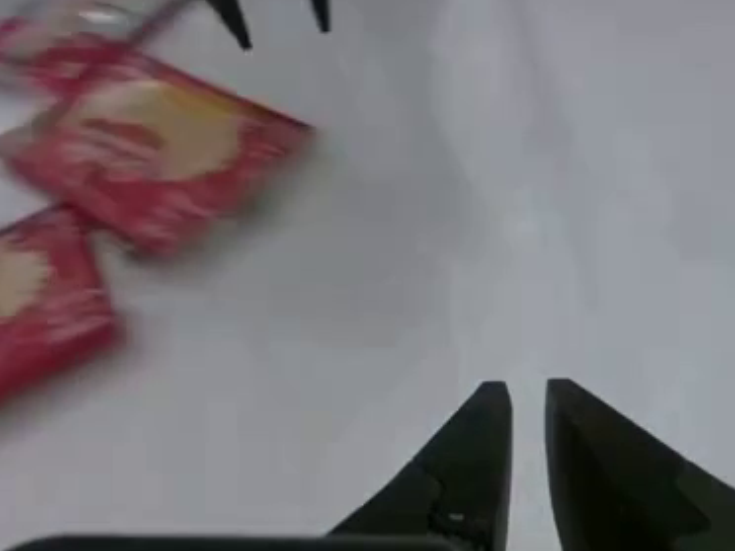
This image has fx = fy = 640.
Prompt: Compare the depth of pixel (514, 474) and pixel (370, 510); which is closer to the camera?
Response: Pixel (370, 510)

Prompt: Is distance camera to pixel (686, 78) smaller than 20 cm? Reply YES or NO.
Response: NO

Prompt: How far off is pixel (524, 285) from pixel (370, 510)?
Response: 21.1 cm

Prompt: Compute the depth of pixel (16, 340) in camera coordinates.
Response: 28.2 cm

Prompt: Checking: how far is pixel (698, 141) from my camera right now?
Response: 29.1 cm

